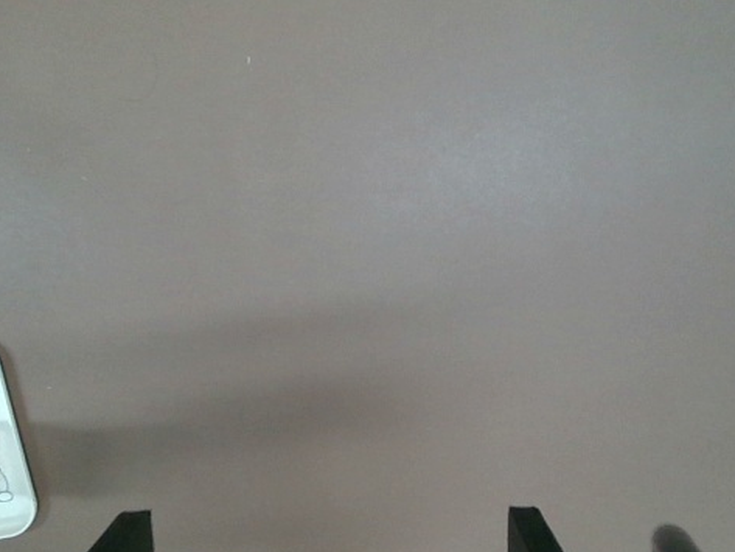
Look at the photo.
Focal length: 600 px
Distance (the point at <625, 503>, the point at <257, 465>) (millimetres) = 386
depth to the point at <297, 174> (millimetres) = 601
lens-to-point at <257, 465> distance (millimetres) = 626
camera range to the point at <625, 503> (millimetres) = 610
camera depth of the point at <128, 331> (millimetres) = 622
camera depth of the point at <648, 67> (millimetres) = 576
